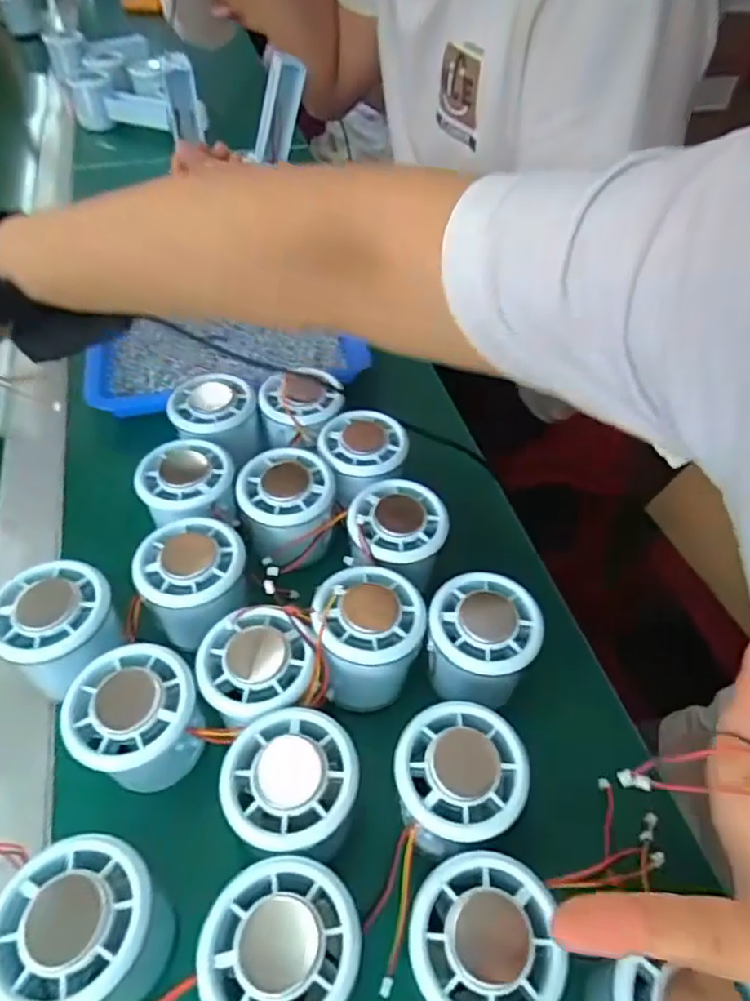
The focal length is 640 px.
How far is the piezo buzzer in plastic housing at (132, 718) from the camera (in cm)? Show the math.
Edge pixels: (136, 643), (137, 793)
True size ≈ 7.3 cm
Size in pixels = √((137 - 136)² + (793 - 643)²) = 150 px
Distance from the camera = focal length × true size / size in pixels = 640 × 7.3 / 150 = 31.1 cm
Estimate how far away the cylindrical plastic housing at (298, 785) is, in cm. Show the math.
Edge pixels: (292, 707), (292, 854)
True size ≈ 6.8 cm
Size in pixels = 854 - 707 = 147 px
Distance from the camera = focal length × true size / size in pixels = 640 × 6.8 / 147 = 29.6 cm
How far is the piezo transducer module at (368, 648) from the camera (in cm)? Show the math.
Edge pixels: (363, 565), (363, 713)
True size ≈ 7.8 cm
Size in pixels = 713 - 565 = 148 px
Distance from the camera = focal length × true size / size in pixels = 640 × 7.8 / 148 = 33.7 cm
